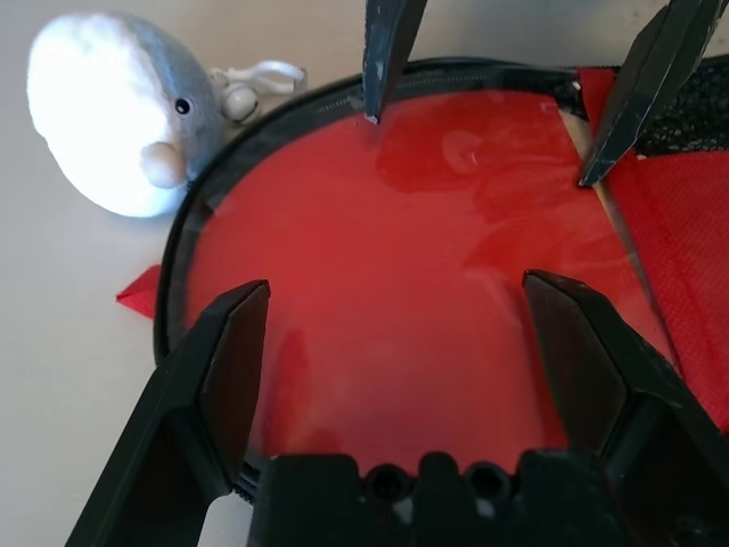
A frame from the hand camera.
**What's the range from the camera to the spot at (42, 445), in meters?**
0.159 meters.

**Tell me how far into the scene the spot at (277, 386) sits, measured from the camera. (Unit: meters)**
0.132 meters.

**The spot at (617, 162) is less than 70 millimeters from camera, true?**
No.

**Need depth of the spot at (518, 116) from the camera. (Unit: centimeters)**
17.8 centimeters.

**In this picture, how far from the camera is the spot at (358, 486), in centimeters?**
6.1 centimeters.

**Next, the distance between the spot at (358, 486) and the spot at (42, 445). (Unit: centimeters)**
15.3 centimeters.

